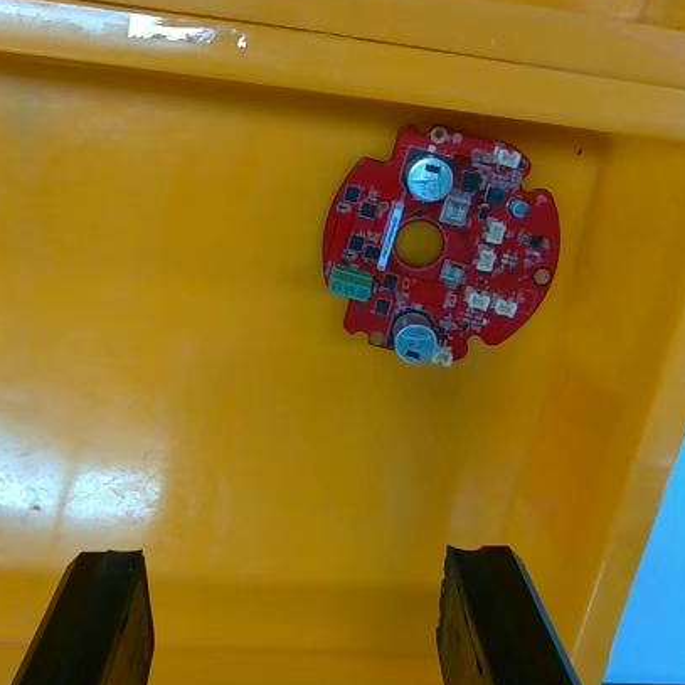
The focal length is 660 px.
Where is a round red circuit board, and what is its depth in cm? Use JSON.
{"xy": [497, 253], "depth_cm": 26.0}
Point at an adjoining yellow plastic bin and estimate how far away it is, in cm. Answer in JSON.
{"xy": [143, 51], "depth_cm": 17.7}
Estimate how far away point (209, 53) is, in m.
0.18
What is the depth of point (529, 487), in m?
0.30
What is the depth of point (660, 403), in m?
0.23
